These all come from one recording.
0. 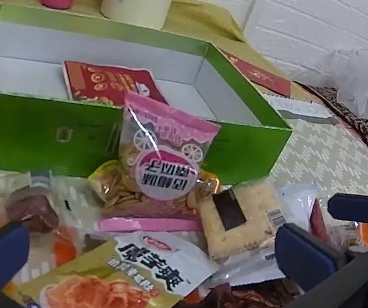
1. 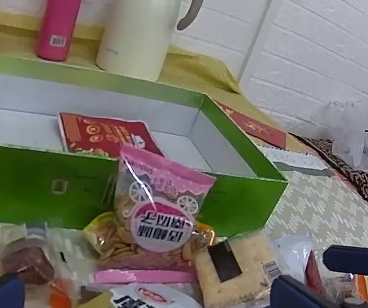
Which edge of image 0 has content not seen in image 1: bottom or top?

Bottom

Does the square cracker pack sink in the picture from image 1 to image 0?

No

